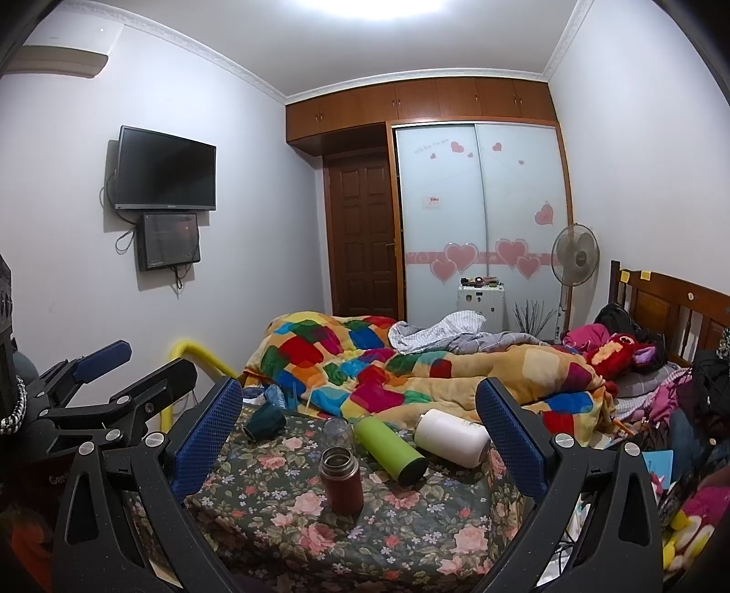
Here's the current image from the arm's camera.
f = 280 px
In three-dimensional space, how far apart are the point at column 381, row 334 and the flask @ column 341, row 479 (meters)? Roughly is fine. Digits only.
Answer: 1.0
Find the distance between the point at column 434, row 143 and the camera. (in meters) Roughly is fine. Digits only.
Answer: 2.1
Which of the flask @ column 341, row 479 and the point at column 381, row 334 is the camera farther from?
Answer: point at column 381, row 334
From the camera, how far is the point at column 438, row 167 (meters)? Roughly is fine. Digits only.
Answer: 2.1
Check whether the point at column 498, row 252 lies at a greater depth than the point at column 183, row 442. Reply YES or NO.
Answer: YES
